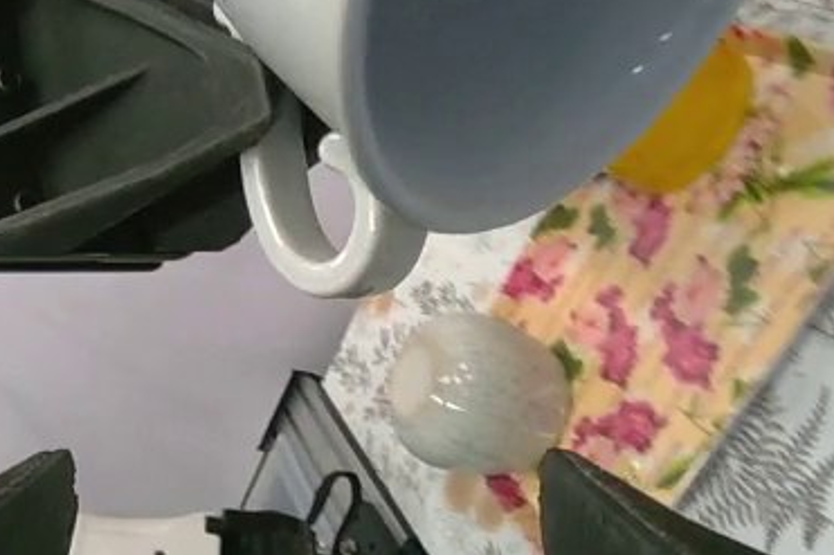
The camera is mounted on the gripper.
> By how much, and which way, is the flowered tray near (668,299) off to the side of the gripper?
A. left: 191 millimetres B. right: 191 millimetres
B. right: 191 millimetres
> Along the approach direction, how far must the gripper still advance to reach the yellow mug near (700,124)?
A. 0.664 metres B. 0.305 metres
B. 0.305 metres
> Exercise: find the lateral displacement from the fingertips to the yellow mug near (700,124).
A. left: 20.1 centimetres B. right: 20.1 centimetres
B. right: 20.1 centimetres
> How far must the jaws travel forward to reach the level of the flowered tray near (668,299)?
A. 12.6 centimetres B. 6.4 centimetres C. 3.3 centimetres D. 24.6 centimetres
D. 24.6 centimetres
